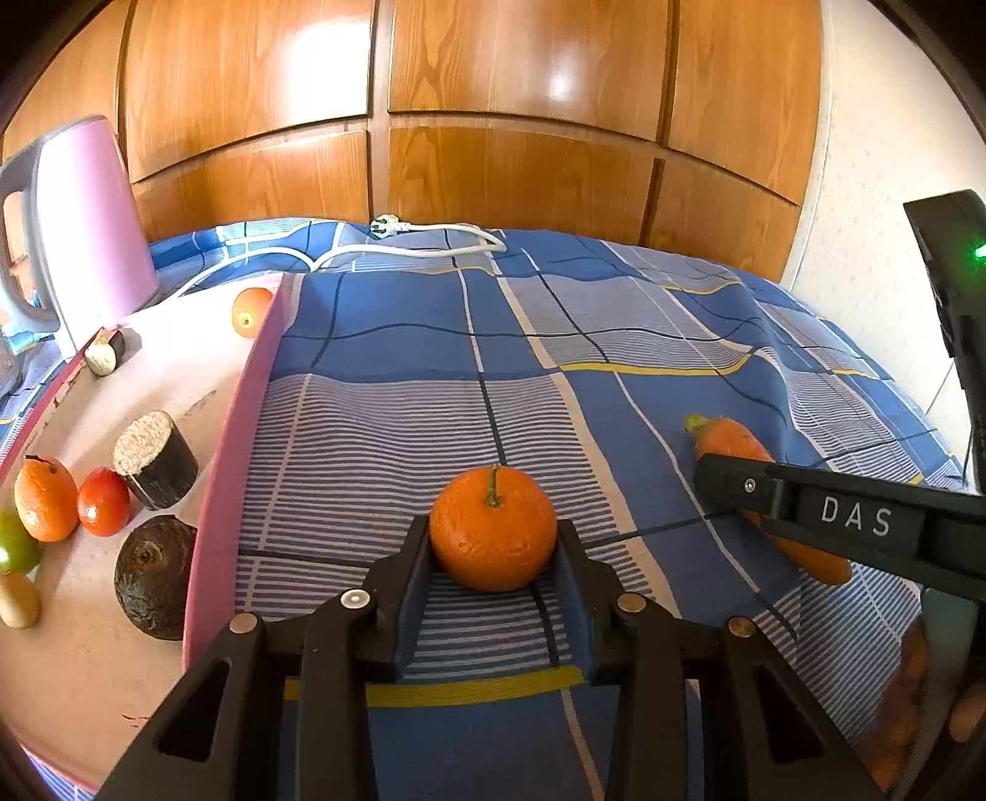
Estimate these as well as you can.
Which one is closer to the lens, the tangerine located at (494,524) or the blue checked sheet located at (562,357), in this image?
That would be the tangerine.
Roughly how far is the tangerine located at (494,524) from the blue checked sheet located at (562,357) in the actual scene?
approx 0.151 m
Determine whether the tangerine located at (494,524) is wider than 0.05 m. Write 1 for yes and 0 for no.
0
